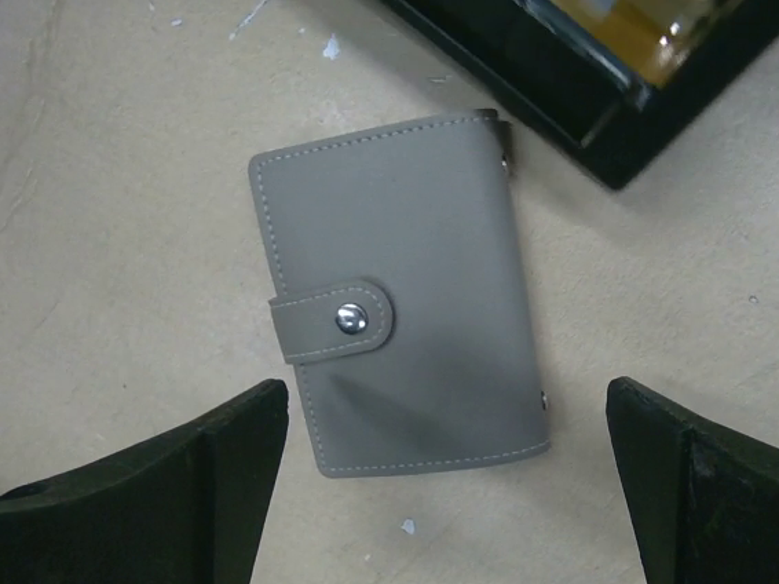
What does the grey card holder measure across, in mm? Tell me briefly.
Probably around 77 mm.

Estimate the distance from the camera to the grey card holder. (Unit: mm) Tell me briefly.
Its depth is about 162 mm.

